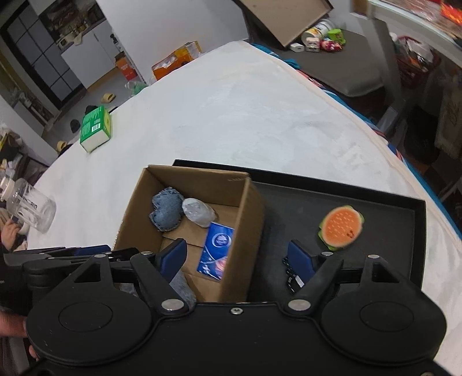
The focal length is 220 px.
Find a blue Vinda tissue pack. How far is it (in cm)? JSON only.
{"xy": [216, 250], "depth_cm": 26.8}
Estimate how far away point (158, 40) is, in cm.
115.5
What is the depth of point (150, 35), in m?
1.100
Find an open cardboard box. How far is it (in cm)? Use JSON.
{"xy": [251, 208], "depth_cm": 23.3}
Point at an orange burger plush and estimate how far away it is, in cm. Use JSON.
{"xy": [340, 227], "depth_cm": 24.5}
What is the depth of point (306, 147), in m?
0.344
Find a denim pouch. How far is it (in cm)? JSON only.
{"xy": [166, 212], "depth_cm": 29.7}
